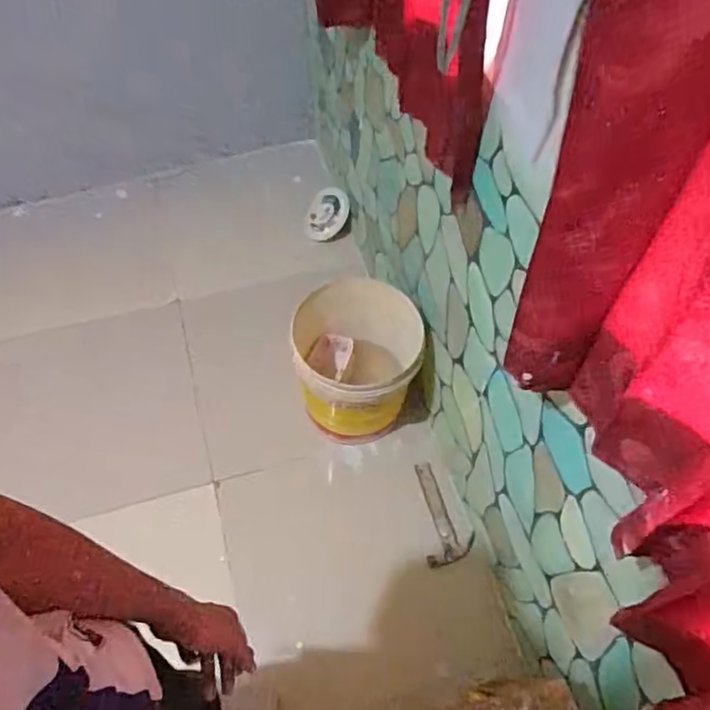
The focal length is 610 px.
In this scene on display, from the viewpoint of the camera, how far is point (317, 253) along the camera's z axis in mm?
1958

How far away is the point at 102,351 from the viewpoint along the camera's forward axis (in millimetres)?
1793

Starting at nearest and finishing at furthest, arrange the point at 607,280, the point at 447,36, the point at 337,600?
1. the point at 607,280
2. the point at 447,36
3. the point at 337,600

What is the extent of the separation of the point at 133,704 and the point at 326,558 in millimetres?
1006

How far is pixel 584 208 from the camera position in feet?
2.02

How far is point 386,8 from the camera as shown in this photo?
1.09 metres

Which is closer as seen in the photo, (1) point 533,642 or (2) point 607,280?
(2) point 607,280

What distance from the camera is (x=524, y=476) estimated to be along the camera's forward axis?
43.82 inches

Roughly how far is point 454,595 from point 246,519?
53.5 centimetres

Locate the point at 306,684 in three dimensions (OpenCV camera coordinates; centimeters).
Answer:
(-10.4, 70.2, 129.7)

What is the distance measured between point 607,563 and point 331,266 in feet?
4.02

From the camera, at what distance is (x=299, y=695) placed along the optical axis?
1.28 metres

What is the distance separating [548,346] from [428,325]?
69.0cm

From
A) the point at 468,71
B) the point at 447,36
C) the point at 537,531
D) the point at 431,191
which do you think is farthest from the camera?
the point at 431,191

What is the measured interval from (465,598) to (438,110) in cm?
104.1

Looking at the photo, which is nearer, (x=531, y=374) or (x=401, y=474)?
(x=531, y=374)

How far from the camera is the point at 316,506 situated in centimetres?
155.1

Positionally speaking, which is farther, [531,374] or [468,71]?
[468,71]

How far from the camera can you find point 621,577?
885 millimetres

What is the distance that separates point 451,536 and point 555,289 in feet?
3.01

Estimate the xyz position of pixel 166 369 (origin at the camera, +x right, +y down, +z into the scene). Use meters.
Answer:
(-0.537, 0.042, 1.734)

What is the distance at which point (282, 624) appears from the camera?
1.39 m

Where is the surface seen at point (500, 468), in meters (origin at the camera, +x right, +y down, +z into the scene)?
(0.299, 0.234, 1.250)
